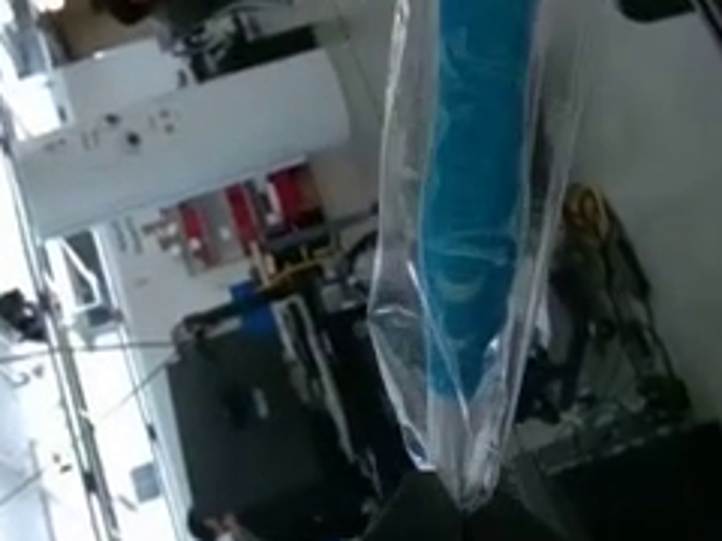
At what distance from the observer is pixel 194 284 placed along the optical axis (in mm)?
4129

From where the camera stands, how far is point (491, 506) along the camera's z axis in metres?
0.095

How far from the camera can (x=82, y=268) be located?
4.202m

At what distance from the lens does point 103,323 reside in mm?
4148
